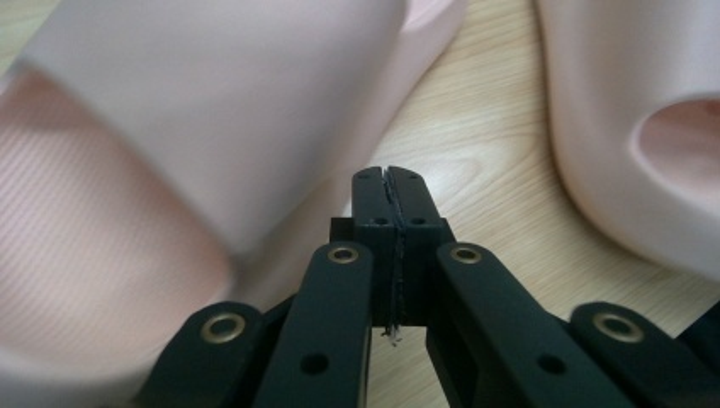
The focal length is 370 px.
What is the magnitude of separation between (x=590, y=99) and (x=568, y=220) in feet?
0.17

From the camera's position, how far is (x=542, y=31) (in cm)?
21.3

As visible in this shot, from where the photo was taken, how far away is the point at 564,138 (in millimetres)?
161

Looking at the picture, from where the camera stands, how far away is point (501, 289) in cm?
6.6

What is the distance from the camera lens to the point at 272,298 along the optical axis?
0.388 feet

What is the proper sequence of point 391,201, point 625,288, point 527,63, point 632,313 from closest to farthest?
point 632,313 < point 391,201 < point 625,288 < point 527,63

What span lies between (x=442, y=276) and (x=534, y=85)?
162 mm

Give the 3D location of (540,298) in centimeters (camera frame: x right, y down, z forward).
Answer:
(7.0, 3.7, 14.3)

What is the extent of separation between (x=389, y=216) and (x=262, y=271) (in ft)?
0.15

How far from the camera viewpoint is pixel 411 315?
8.5 centimetres

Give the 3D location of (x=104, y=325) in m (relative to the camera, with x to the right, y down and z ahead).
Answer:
(-0.077, 0.036, 0.110)

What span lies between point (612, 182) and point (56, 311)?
192 mm

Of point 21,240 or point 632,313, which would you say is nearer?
point 632,313

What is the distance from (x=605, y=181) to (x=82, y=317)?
0.18 meters

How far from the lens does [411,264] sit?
8.4cm

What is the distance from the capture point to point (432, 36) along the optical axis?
175 millimetres

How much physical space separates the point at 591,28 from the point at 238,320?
0.20m

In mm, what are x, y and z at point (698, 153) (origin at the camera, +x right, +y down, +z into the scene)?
(155, -23, 167)

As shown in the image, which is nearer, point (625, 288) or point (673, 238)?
point (673, 238)

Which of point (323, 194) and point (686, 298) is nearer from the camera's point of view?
point (323, 194)

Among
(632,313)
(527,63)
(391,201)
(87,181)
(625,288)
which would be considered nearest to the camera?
(632,313)

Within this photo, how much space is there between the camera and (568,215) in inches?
6.39

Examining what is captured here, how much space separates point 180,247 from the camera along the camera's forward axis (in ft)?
0.40
